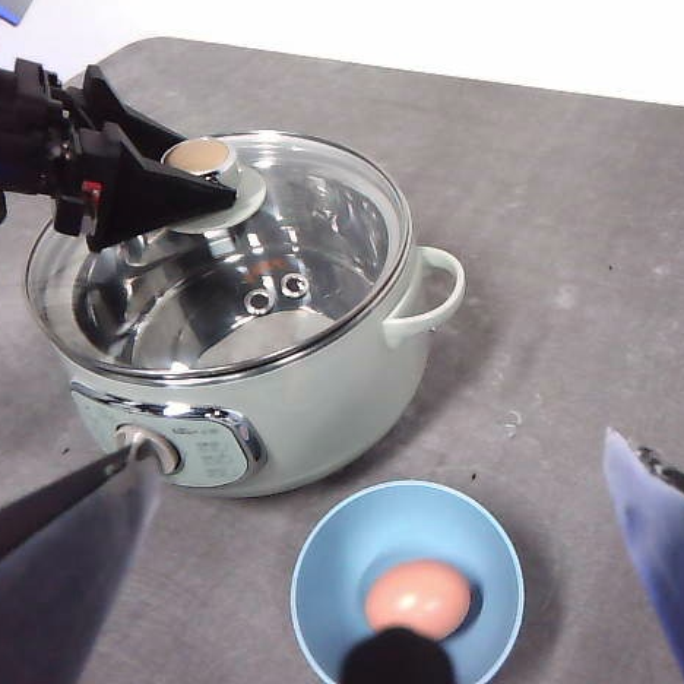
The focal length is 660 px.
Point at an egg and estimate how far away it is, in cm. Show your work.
Position in the image: (417, 595)
Opposite edges: (369, 590), (469, 605)
Span in pixels = √((469 − 369)² + (605 − 590)²) = 101 px
True span ≈ 5.5 cm
Depth = focal length × true span ÷ span in pixels = 660 × 5.5 ÷ 101 = 35.9 cm
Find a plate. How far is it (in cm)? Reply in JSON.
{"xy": [325, 569], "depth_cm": 37.0}
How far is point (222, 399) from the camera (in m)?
0.354
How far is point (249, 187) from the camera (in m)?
0.402
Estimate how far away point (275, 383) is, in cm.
35.5
